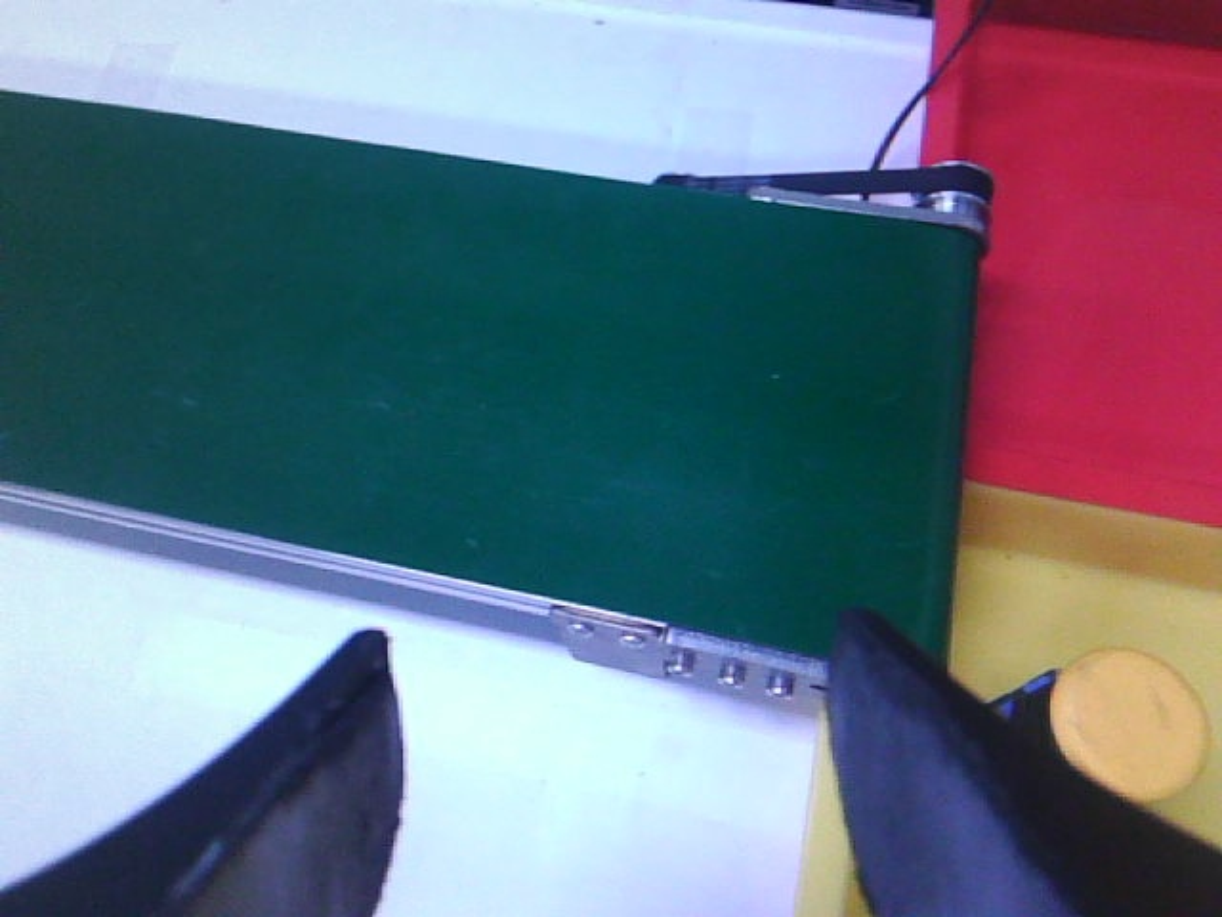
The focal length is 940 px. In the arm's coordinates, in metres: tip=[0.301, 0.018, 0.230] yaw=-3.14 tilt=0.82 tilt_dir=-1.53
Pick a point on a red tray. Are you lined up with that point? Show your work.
Red tray: at (1096, 128)
Going straight down, the gripper lands at: (657, 830)
Gap right in the image: about 0.198 m
Gap up in the image: about 0.273 m
Image right, in the arm's axes = (cos(yaw), sin(yaw)) = (cos(-3.14), sin(-3.14)) = (-1.000, -0.002)
Image up, in the arm's axes = (-sin(yaw), cos(yaw)) = (0.002, -1.000)
Move = gap right * image right + gap up * image up = 0.198 * (-1.000, -0.002) + 0.273 * (0.002, -1.000) = (-0.197, -0.273) m
Target = tip + move = (0.301, 0.018) + (-0.197, -0.273) = (0.104, -0.255) m
Length of the move = sqrt((-0.197)^2 + (-0.273)^2) = 0.337 m
Lined up (within 0.02 m)? 0.337 >= 0.02, so no
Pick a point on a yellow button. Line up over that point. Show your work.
Yellow button: at (1131, 725)
Going straight down, the gripper lands at: (657, 830)
Gap right in the image: about 0.123 m
Gap up in the image: about 0.018 m
Image right, in the arm's axes = (cos(yaw), sin(yaw)) = (cos(-3.14), sin(-3.14)) = (-1.000, -0.002)
Image up, in the arm's axes = (-sin(yaw), cos(yaw)) = (0.002, -1.000)
Move = gap right * image right + gap up * image up = 0.123 * (-1.000, -0.002) + 0.018 * (0.002, -1.000) = (-0.123, -0.018) m
Target = tip + move = (0.301, 0.018) + (-0.123, -0.018) = (0.178, 0.000) m
Length of the move = sqrt((-0.123)^2 + (-0.018)^2) = 0.124 m
Already lined up (within 0.02 m)? 0.124 >= 0.02, so no
